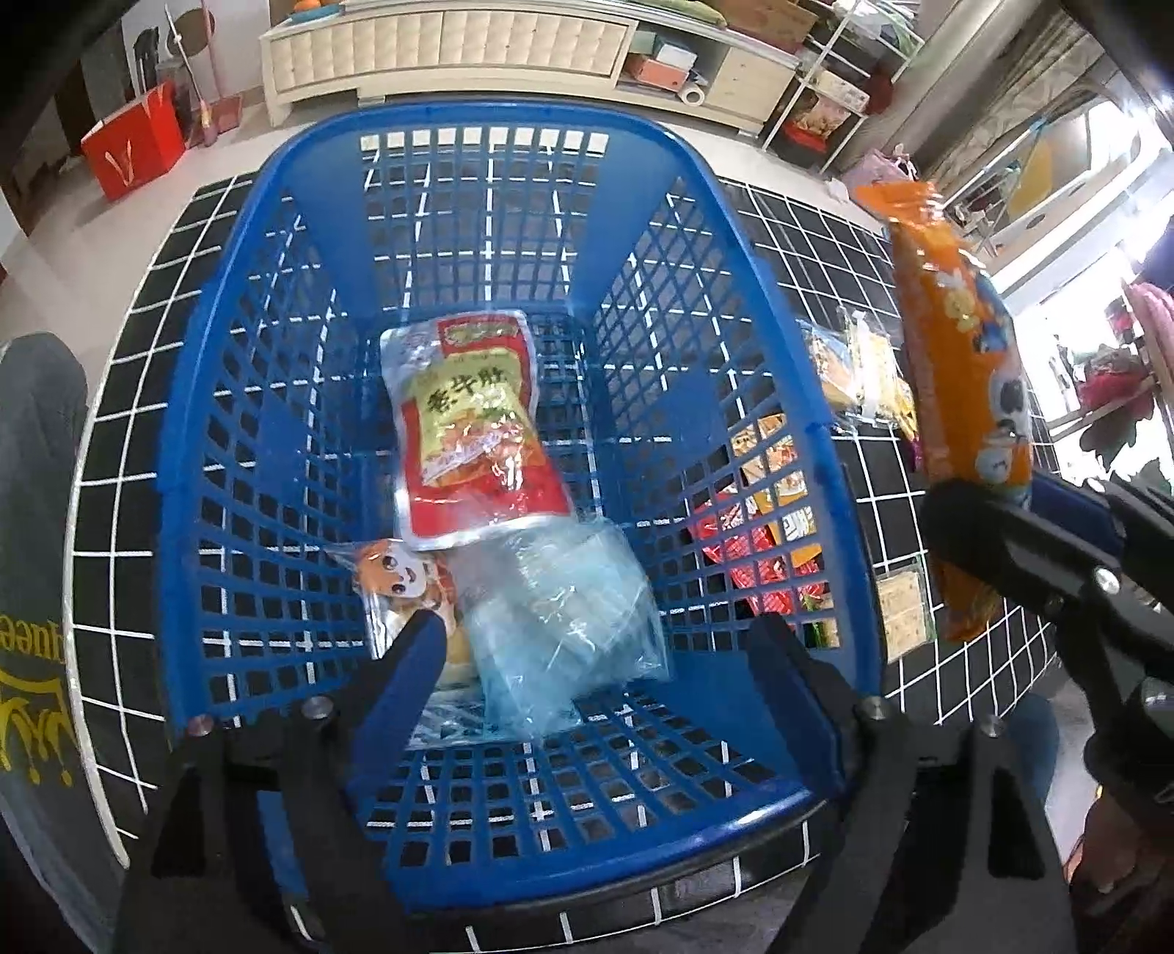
**Question:** Grasp planning: width of the red-and-yellow pouch at (x=470, y=430)? Roughly is fine.
**Answer:** about 3 in

**Question:** Give a pixel on a small bag, and its distance along the optical axis in inches.
**Answer:** (x=397, y=580), 6 in

**Question:** Where in the image do you see the blue basket, and how far from the camera (in inches)?
**Answer:** (x=742, y=309), 5 in

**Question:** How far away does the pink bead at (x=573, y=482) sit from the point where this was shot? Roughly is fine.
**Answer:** There isn't a pink bead in this view.

